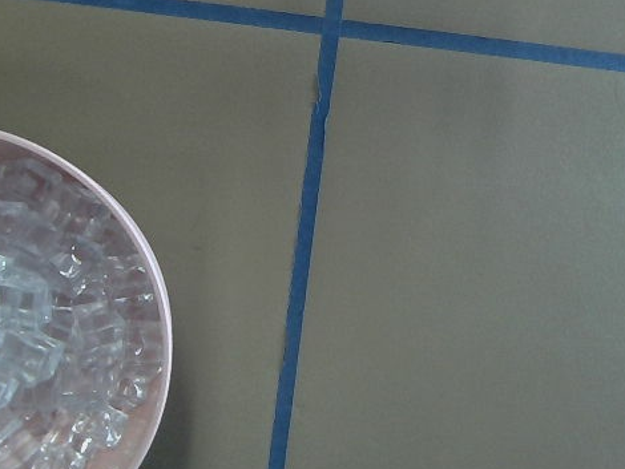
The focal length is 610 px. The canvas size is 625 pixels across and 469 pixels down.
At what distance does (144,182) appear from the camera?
0.36 meters

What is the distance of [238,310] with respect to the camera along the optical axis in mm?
371

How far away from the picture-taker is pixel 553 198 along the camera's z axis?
368 millimetres

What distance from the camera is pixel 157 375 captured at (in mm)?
321

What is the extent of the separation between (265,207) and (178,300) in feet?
0.25

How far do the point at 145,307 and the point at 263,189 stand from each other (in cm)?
9.8

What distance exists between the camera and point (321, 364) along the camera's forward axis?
37.4 centimetres

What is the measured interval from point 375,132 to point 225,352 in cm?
16.0

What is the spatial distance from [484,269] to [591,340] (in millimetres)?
78

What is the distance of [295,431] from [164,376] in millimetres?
124

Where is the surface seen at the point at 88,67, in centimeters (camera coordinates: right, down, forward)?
(-13.2, -9.9, 35.7)

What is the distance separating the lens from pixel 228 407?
0.38 m

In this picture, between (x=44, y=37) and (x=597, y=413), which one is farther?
(x=597, y=413)

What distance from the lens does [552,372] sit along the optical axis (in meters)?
0.38

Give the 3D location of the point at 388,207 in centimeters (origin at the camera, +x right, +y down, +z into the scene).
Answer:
(4.6, -1.6, 36.7)

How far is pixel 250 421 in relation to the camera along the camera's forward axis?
0.38 m

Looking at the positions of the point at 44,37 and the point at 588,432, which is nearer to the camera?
the point at 44,37

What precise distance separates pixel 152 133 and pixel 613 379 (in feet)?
1.03

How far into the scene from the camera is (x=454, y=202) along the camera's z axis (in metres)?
0.37

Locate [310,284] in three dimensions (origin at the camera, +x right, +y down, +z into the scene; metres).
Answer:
(-0.001, 0.030, 0.370)
